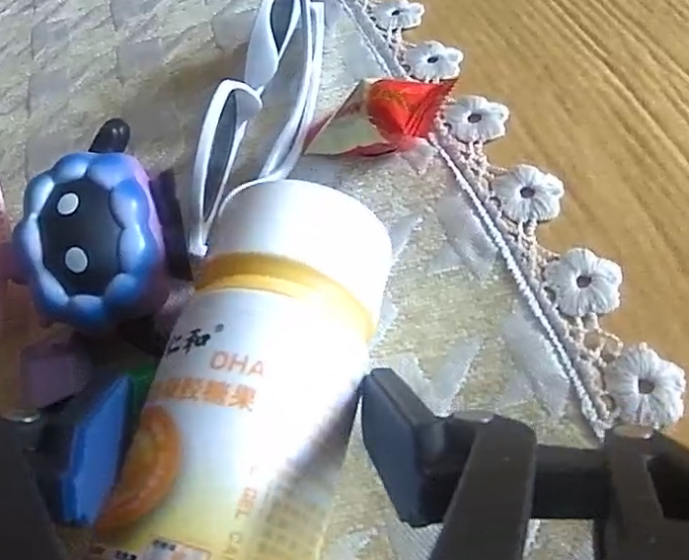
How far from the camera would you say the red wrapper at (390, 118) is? 20.4 cm
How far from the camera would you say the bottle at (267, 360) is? 13.0 cm
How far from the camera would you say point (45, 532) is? 6.5 cm
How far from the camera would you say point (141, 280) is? 17.9 cm
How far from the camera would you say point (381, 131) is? 20.6 cm
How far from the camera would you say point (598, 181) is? 20.8 cm
